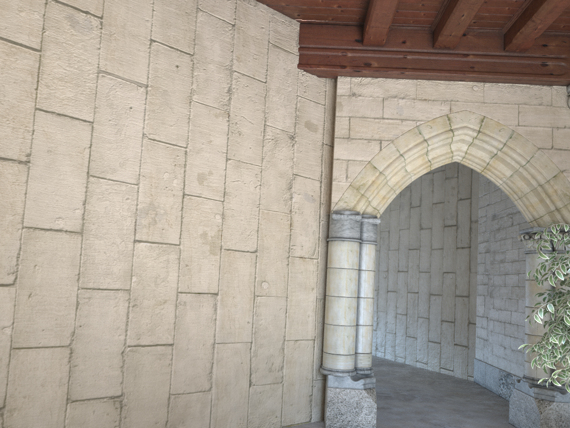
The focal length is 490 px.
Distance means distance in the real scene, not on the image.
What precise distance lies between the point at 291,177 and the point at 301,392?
176 centimetres

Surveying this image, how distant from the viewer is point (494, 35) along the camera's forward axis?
162 inches

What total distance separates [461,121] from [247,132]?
6.02 ft

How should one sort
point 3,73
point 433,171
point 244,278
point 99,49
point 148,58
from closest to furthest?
point 3,73, point 99,49, point 148,58, point 244,278, point 433,171

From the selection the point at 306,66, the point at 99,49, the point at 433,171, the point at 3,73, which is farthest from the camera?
the point at 433,171

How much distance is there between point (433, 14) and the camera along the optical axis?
12.9 ft

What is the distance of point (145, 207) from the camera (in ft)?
10.6

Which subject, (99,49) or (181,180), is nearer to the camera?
(99,49)

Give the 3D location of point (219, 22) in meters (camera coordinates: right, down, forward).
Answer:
(-0.48, -1.59, 3.65)

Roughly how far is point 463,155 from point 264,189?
1817mm

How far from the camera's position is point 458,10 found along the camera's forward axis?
3.54 meters

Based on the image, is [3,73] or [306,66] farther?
[306,66]

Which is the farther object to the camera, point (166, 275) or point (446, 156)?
point (446, 156)

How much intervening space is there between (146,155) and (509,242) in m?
4.22

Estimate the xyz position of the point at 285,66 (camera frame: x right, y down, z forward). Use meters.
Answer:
(0.01, -1.40, 4.05)

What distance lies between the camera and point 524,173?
4.20 metres

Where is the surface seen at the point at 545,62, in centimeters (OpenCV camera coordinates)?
(216, -145, 408)

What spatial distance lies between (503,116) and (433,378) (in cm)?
371

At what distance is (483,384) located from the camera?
6086mm

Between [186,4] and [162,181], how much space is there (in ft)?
4.22

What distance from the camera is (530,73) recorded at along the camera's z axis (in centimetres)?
408

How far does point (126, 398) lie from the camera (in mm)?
3104

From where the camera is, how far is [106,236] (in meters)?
3.06
